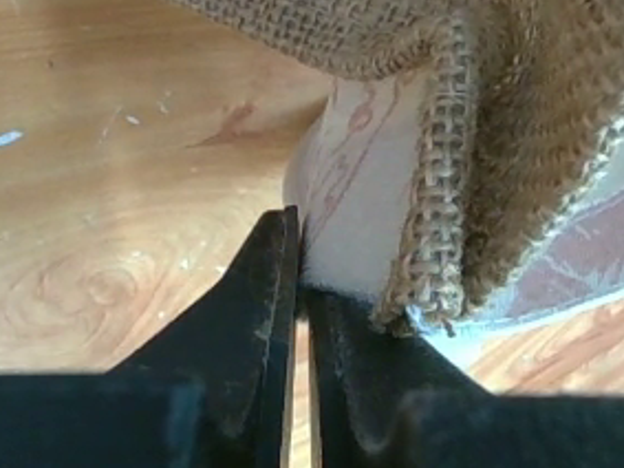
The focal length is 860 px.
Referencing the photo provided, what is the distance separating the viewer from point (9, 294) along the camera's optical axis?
22.1cm

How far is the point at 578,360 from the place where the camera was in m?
0.418

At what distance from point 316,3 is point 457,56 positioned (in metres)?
0.033

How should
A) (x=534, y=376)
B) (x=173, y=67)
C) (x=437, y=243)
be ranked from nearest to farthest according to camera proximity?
(x=437, y=243), (x=173, y=67), (x=534, y=376)

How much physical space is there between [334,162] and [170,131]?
0.422ft

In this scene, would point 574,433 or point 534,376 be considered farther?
point 534,376

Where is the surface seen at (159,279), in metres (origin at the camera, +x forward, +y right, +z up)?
(0.252, -0.044, -0.013)

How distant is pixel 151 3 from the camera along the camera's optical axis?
245 millimetres

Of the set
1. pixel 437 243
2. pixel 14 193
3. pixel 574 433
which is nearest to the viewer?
pixel 574 433

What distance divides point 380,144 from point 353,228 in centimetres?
1.3

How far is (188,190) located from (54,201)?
0.142 ft

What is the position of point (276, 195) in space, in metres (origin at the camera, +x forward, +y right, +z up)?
(0.281, -0.012, 0.013)

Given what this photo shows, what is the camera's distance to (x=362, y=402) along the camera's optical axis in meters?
0.075

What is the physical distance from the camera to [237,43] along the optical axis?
267mm

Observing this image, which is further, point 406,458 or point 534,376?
point 534,376

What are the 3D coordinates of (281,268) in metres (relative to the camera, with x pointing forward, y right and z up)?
(0.118, -0.004, -0.004)

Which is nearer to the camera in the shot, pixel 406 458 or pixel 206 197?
pixel 406 458

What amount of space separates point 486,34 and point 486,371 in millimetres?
272

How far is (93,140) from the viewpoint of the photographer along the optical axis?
0.770ft

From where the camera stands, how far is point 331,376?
84 mm

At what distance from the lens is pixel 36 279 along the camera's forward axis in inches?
8.87

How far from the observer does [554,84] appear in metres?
0.097
